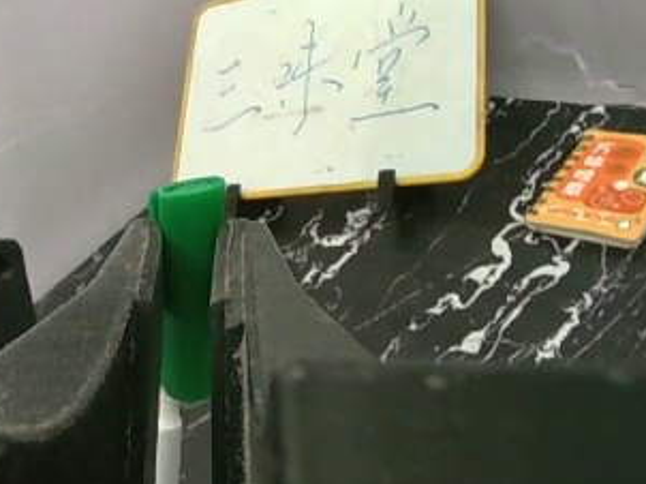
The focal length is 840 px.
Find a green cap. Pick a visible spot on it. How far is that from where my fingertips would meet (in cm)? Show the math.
Where the fingertips would meet: at (197, 237), depth ≈ 14.9 cm
Green cap: at (187, 210), depth ≈ 14.3 cm
Forward = object depth − fingertip depth = 14.3 − 14.9 = -0.6 cm
Right of the fingertips ≈ -0.1 cm
Down from the fingertips ≈ -0.5 cm
Straight-line distance = √(forward² + right² + down²) = √((-0.6)² + (-0.1)² + (-0.5)²) = 0.8 cm
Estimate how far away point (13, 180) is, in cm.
80.9
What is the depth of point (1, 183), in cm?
80.2
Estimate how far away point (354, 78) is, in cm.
71.6
